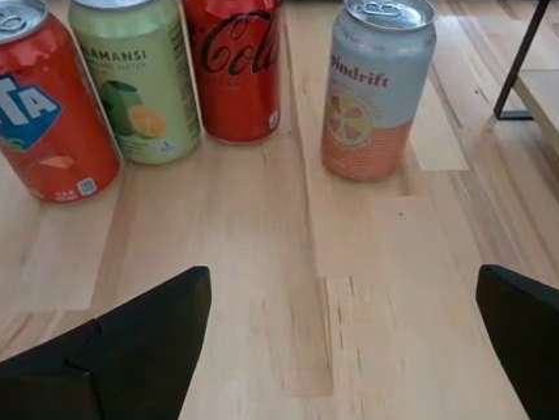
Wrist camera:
* **the spot at pixel (x=69, y=267) depth:** 28 cm.
* **the Spindrift can camera distance:** 25 cm.
